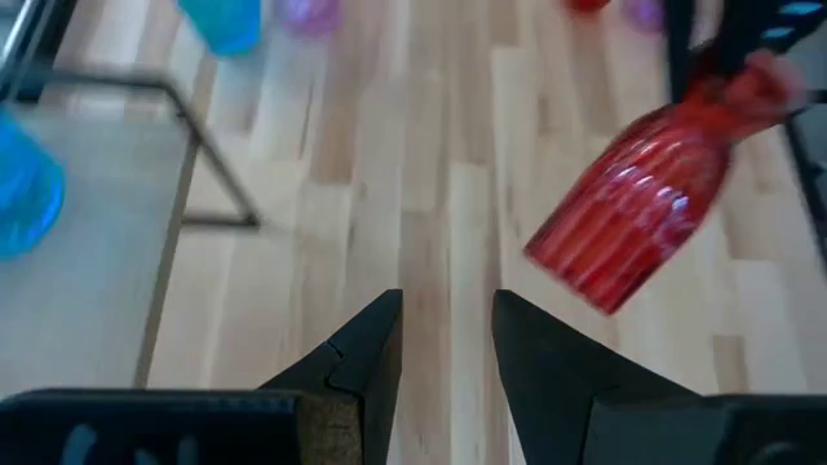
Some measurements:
Q: Suppose the image is mirrored top-to-bottom; is the red vase at (627, 217) then positioned higher in it than the blue vase at (239, 26)?
A: no
B: yes
A: B
Q: A horizontal line sweeps up the photo from the bottom edge. Which of the red vase at (627, 217) or the blue vase at (239, 26) does it touch first?
A: the red vase
B: the blue vase
A: A
